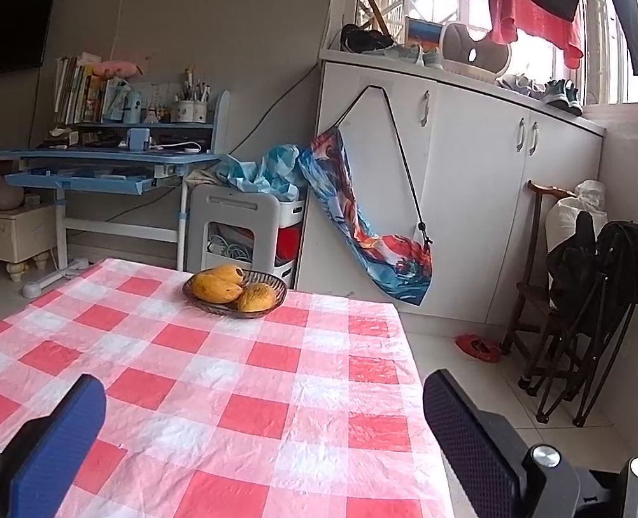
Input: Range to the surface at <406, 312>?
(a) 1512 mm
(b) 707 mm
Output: (a)
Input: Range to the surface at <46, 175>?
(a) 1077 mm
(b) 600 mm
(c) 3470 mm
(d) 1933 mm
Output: (a)
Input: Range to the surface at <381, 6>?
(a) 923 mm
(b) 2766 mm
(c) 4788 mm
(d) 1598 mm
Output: (d)
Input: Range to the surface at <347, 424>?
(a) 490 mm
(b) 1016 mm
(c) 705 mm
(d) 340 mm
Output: (d)
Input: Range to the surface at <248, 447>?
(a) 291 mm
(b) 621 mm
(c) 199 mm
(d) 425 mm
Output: (a)
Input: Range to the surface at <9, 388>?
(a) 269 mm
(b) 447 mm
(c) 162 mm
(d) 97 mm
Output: (a)
